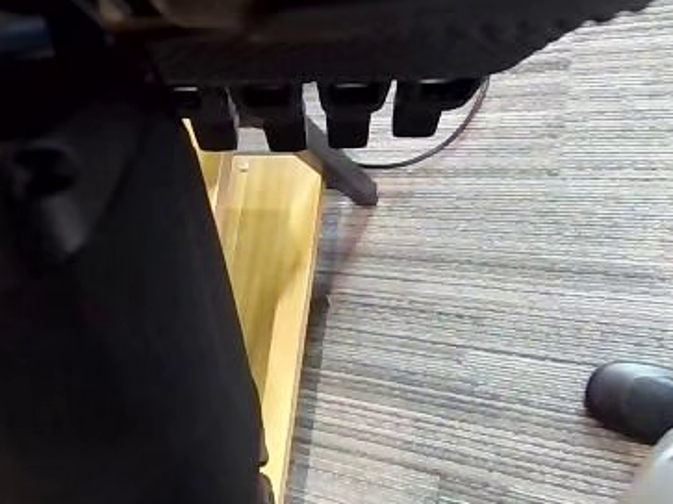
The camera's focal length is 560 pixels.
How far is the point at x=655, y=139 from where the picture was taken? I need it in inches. Looks like 21.1 inches.
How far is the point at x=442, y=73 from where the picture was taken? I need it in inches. Looks like 2.7 inches.
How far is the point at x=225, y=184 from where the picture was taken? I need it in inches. Looks like 15.5 inches.
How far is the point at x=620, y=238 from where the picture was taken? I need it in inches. Looks like 21.0 inches.
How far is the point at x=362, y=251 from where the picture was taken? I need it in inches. Looks like 24.1 inches.
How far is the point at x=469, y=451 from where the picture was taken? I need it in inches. Looks like 21.6 inches.
